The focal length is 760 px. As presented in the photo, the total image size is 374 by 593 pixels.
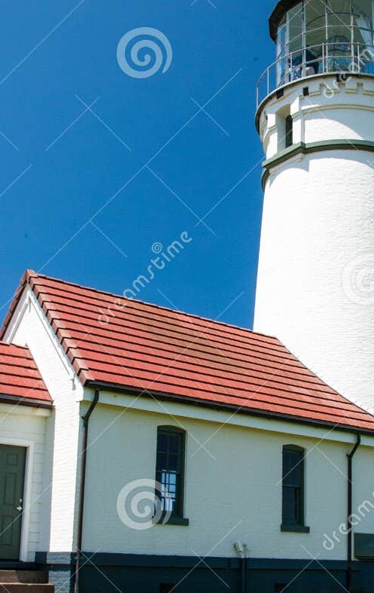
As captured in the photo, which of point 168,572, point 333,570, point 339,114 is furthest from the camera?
point 339,114

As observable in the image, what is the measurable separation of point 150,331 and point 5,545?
6415 millimetres

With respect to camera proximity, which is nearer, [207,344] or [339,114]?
[207,344]

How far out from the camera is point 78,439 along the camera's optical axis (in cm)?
1601

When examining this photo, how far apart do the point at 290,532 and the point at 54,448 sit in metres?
6.40

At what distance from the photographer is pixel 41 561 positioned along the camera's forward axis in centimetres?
1614

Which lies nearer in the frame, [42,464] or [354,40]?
[42,464]

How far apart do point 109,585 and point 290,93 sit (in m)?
17.4

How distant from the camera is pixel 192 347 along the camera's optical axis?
20.3 m

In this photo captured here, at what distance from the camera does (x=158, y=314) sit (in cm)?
2124

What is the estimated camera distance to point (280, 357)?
75.2 ft

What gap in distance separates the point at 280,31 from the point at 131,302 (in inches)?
505

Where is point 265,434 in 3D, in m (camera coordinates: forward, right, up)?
(18.93, 1.98, -3.51)

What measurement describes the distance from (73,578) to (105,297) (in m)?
7.87

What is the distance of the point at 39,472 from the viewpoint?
17.1 metres

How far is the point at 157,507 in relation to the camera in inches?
655

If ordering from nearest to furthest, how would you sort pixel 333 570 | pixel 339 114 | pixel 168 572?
pixel 168 572, pixel 333 570, pixel 339 114

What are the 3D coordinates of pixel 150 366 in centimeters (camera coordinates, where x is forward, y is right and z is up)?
(1790, -85, -165)

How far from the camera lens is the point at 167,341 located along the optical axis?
19.8m

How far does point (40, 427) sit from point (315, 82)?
1476cm

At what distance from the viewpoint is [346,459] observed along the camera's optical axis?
2051cm

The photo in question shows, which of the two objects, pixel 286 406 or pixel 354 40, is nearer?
pixel 286 406

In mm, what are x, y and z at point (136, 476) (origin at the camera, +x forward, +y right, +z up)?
(16469, -1126, -3966)
